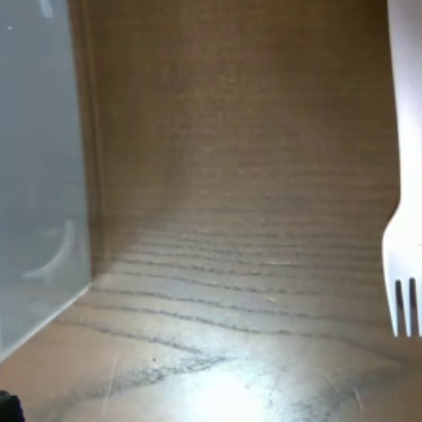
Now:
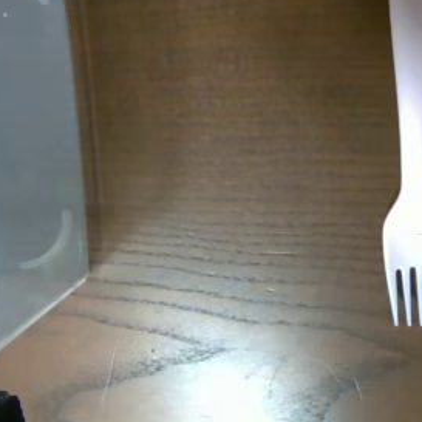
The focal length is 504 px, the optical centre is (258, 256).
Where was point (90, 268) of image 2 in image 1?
[92, 277]
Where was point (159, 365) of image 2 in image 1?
[160, 374]
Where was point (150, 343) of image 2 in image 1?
[151, 353]
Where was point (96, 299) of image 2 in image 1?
[98, 308]
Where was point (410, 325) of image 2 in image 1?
[409, 335]
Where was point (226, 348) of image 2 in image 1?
[227, 358]
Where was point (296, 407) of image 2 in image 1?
[296, 416]
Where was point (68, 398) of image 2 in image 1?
[70, 406]
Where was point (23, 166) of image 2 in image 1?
[27, 176]
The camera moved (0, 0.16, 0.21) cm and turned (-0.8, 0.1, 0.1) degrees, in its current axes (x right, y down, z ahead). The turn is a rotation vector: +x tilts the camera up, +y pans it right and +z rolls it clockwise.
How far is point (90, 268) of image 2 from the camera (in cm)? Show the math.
Match in image 1: (92, 277)
Lens distortion: small
Corrected for the turn = (92, 277) rotated by (0.8, -0.1, -0.1) degrees = (91, 270)
Parallax in y = 270 - 268 = 2 px, too small to triangulate
Depth by eye ≈ 24.2 cm
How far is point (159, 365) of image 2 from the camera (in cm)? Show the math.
Match in image 1: (160, 374)
Lens distortion: small
Corrected for the turn = (160, 374) rotated by (0.8, -0.1, -0.1) degrees = (160, 367)
Parallax in y = 367 - 365 = 2 px, too small to triangulate
Depth by eye ≈ 24.9 cm
